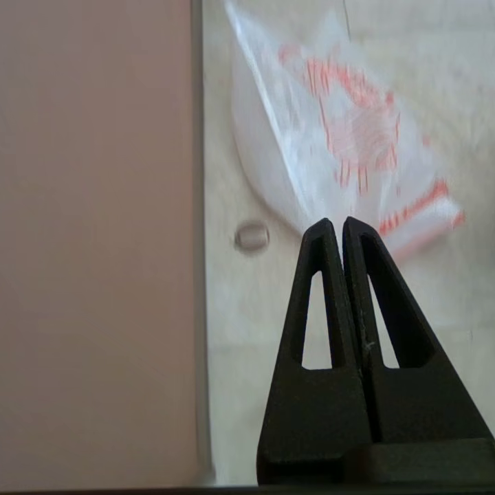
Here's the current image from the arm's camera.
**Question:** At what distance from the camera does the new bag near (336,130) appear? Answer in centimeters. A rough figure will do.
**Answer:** 72 centimeters

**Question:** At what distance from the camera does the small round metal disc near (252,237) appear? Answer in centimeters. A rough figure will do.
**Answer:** 76 centimeters

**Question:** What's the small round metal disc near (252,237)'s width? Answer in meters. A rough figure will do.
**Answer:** 0.06 meters

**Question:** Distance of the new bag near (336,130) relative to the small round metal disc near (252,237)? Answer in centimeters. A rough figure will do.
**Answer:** 23 centimeters

